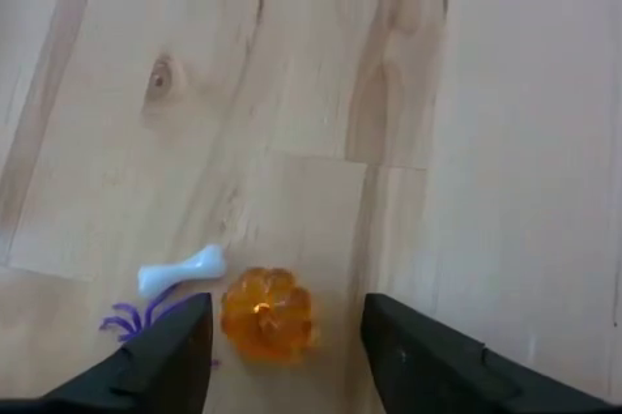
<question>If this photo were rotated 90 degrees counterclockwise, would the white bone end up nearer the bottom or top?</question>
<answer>bottom</answer>
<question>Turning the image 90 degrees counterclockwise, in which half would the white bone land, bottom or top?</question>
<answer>bottom</answer>
